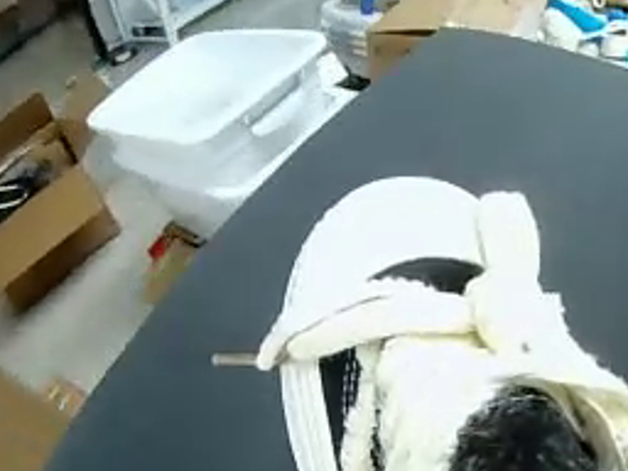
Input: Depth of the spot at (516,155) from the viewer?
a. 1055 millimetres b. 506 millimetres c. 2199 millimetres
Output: b.
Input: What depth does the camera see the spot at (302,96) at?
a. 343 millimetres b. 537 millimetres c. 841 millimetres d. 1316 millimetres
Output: c.
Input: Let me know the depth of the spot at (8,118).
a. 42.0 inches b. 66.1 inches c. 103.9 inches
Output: b.
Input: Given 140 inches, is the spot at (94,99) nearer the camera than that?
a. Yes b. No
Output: a.
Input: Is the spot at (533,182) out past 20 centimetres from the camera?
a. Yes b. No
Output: a.
